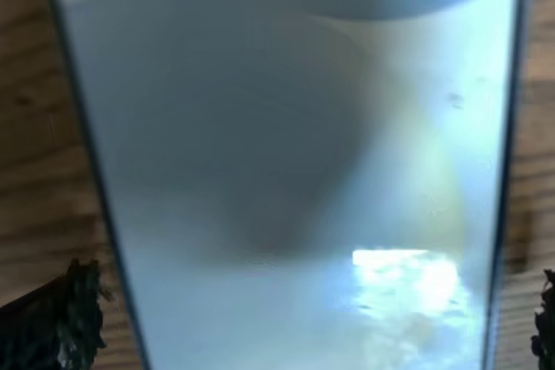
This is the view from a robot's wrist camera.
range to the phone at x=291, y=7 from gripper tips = 5.7cm.
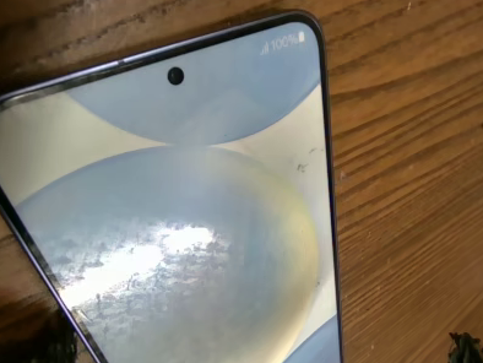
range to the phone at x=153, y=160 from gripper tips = 5.2cm.
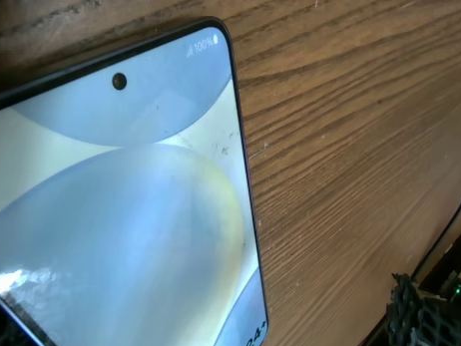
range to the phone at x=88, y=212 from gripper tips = 4.8cm.
